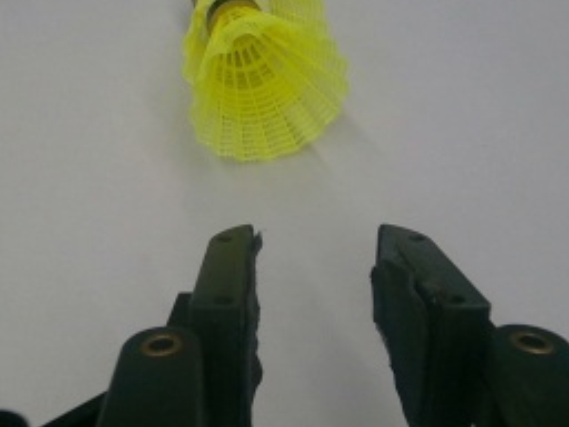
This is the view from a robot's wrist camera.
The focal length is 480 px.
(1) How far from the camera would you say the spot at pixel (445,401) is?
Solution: roughly 75 millimeters
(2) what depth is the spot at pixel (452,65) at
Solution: roughly 259 millimeters
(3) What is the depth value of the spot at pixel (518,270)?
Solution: roughly 207 millimeters
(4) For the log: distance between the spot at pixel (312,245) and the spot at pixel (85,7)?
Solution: roughly 176 millimeters
